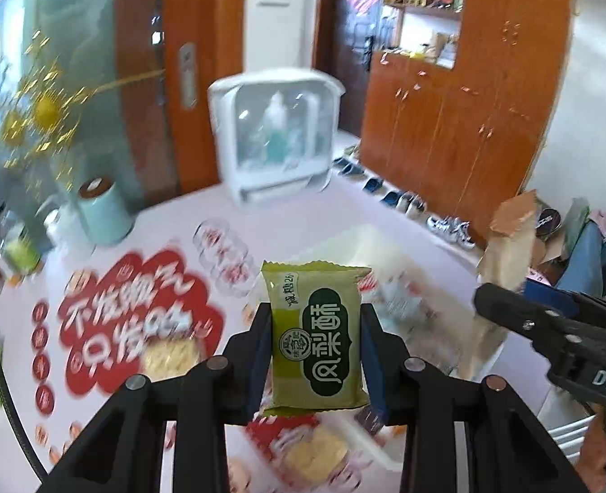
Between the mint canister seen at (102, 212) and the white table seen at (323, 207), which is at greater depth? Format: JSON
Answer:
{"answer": "white table"}
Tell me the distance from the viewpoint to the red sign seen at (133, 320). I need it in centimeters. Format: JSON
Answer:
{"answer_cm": 39.6}
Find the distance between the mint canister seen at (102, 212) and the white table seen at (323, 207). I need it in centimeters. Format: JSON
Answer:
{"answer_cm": 50.0}
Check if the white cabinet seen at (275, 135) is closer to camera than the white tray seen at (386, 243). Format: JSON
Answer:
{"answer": false}
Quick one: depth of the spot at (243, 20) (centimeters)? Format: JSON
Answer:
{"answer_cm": 45.8}
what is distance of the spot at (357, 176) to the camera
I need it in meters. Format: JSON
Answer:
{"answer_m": 2.195}
